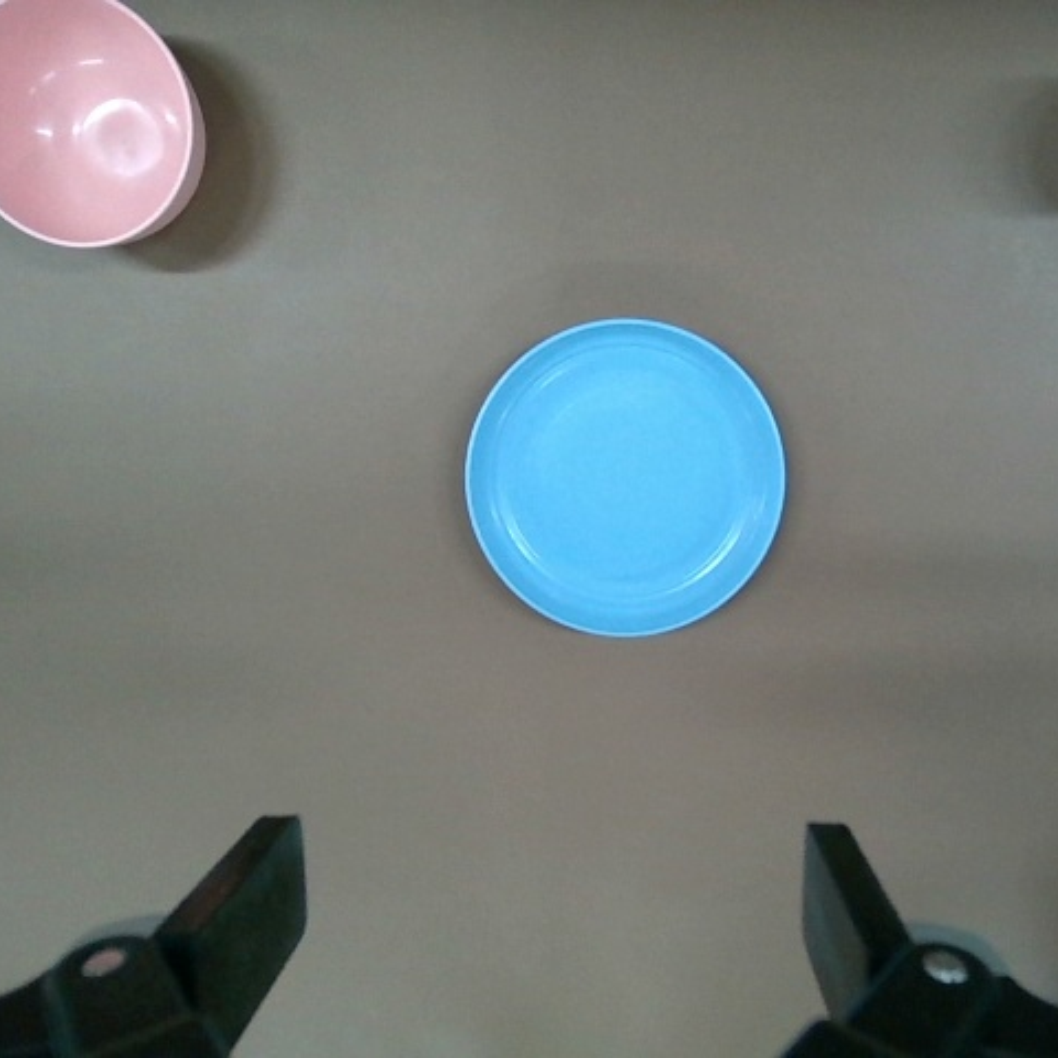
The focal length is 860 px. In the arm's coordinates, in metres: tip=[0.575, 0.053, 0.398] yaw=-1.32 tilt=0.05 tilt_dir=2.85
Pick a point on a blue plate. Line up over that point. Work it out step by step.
Blue plate: at (624, 461)
Where the gripper would land: (610, 530)
Error right in the image ≈ 0.009 m
Error up in the image ≈ 0.044 m
Image right, in the arm's axes = (cos(yaw), sin(yaw)) = (cos(-1.32), sin(-1.32)) = (0.248, -0.969)
Image up, in the arm's axes = (-sin(yaw), cos(yaw)) = (0.969, 0.248)
Move = error right × image right + error up × image up = 0.009 × (0.248, -0.969) + 0.044 × (0.969, 0.248) = (0.045, 0.002) m
New position = tip + move = (0.575, 0.053) + (0.045, 0.002) = (0.620, 0.055) m
Length of the move = √(0.045² + 0.002²) = 0.045 m
Lined up before the move (within 0.02 m)? 0.045 ≥ 0.02, so no
